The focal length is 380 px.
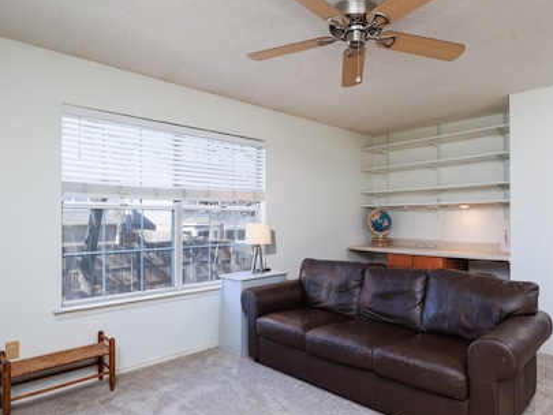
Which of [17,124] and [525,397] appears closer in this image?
[525,397]

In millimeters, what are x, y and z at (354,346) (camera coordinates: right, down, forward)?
(521, 916, 2456)

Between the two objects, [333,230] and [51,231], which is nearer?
[51,231]

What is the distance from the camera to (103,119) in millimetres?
3266

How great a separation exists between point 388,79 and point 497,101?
1.34 meters

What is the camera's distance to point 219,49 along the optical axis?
9.44 feet

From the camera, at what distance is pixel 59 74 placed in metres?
3.08

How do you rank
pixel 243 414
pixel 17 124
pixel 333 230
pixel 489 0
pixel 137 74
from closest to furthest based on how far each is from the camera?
pixel 489 0, pixel 243 414, pixel 17 124, pixel 137 74, pixel 333 230

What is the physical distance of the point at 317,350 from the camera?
269cm

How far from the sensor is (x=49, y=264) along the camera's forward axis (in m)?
3.00

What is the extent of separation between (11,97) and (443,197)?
4.35 metres

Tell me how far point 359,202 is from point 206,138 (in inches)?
96.7

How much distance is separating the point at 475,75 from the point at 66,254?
11.7ft

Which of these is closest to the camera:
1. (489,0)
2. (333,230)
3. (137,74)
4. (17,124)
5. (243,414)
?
(489,0)

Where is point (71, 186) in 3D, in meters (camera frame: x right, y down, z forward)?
(-1.50, -0.15, 3.12)

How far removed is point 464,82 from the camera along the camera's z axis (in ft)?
10.7

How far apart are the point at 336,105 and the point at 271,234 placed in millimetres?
1539

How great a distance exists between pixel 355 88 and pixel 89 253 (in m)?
2.66

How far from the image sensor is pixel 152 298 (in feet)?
11.3

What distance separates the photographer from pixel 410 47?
6.82 feet

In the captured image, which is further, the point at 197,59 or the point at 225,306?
the point at 225,306

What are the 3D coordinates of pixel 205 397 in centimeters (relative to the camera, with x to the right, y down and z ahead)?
(-48, 133, 271)

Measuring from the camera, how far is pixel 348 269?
333 centimetres
